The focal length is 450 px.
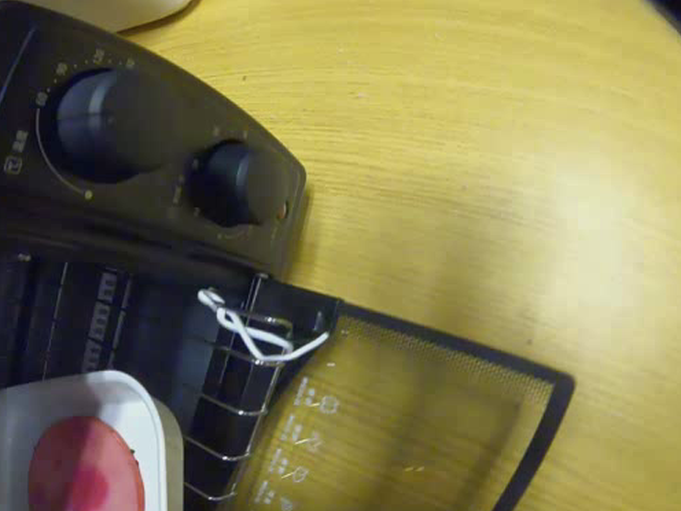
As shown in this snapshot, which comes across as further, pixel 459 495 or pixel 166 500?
pixel 459 495

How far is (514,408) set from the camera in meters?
0.194

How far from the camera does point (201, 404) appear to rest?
0.190m

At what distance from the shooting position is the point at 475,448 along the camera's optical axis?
194 millimetres

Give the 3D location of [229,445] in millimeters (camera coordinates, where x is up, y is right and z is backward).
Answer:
(-96, -46, -179)

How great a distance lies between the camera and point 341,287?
243 millimetres

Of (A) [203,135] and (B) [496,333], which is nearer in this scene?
(A) [203,135]

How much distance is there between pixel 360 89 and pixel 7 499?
1.071ft

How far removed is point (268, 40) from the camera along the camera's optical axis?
0.992 ft

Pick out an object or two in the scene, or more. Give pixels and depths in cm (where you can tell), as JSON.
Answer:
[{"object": "wire rack", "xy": [229, 421]}, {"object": "white cord", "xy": [249, 333]}, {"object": "white plate", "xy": [10, 492], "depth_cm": 13.6}, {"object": "wooden table", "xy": [518, 120]}]

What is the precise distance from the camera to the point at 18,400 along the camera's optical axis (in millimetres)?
150

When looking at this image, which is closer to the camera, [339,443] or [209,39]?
[339,443]

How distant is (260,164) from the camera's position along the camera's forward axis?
16.6 centimetres

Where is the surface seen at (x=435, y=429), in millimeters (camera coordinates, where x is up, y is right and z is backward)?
(-91, 52, -203)

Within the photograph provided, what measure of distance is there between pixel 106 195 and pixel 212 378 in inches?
4.49

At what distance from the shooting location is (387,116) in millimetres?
259

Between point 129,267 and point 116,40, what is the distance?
0.285ft

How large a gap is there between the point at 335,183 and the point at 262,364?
0.132 meters
